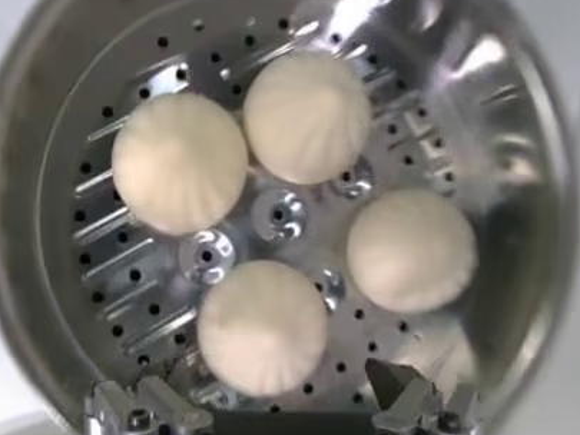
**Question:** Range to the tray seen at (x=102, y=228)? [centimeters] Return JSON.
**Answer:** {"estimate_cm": 27.6}

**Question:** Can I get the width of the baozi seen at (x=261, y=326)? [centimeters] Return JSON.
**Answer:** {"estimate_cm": 7.3}

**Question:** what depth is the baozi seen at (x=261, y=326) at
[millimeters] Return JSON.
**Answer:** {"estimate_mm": 254}

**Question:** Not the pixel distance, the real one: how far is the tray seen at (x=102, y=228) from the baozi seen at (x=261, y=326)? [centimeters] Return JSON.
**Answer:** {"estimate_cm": 10.9}

